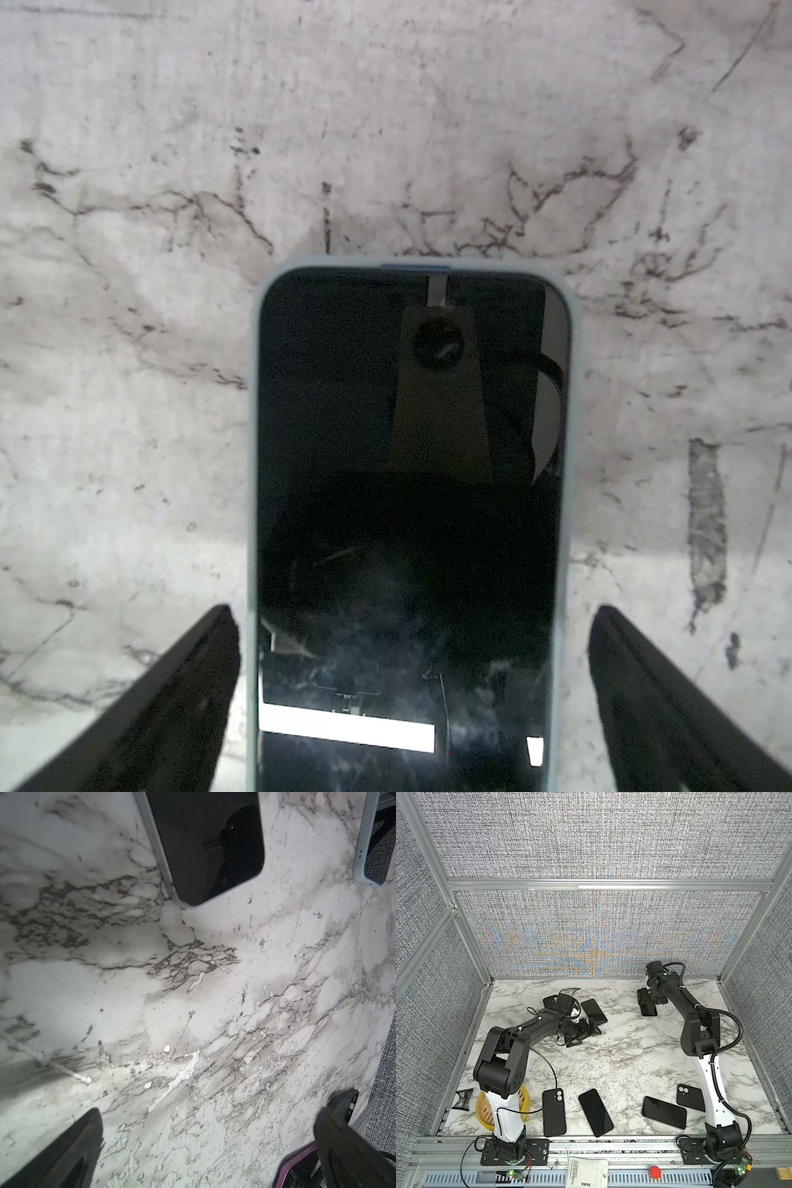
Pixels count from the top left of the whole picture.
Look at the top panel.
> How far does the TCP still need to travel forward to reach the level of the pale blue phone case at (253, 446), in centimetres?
2.4 centimetres more.
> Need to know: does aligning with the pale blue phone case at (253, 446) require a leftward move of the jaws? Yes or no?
Yes
